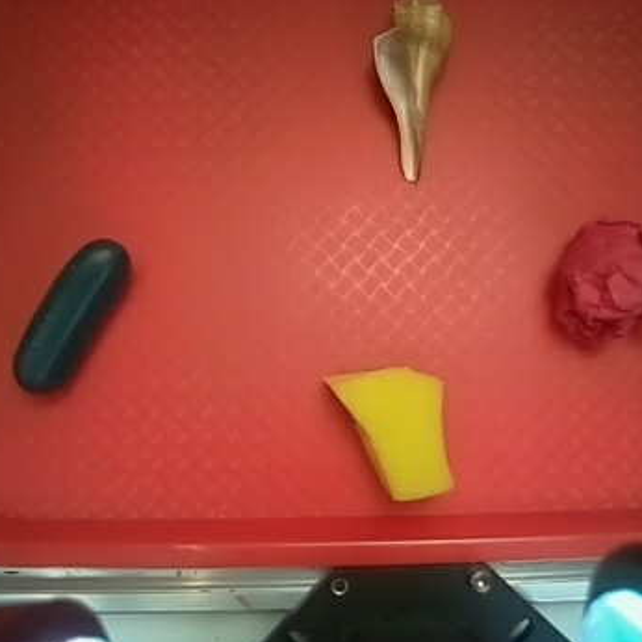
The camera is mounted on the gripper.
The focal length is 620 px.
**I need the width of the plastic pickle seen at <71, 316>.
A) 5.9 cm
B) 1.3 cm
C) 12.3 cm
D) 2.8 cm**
D

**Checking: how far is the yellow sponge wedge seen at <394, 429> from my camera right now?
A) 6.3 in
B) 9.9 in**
B

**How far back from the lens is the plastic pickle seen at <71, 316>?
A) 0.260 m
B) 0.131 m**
A

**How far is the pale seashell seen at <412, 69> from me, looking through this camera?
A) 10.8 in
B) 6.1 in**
A

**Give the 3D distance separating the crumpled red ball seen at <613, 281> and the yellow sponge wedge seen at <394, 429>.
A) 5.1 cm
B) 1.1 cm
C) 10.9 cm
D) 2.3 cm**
C

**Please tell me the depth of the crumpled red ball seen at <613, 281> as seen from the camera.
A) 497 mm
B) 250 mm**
B

